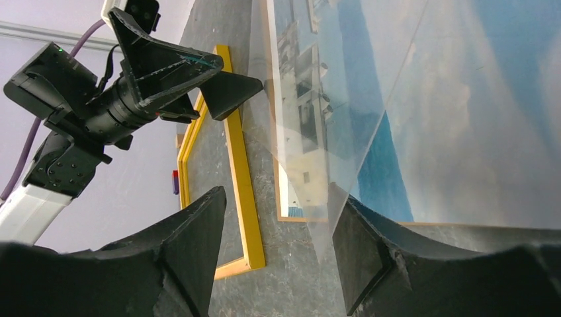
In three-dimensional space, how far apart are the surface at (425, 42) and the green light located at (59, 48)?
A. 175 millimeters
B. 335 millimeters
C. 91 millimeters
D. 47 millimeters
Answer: B
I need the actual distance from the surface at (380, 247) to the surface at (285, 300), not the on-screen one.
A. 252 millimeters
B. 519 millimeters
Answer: A
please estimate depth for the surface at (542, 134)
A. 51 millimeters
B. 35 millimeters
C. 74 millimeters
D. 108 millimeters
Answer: D
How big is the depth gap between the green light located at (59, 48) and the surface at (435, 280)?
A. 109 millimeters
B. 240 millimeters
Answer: B
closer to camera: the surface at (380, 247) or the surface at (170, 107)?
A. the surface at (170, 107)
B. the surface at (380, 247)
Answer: B
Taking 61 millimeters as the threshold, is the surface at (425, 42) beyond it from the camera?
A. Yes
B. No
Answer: A
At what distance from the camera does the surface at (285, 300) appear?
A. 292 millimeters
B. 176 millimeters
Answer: A
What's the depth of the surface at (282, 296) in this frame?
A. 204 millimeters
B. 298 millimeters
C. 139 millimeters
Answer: B
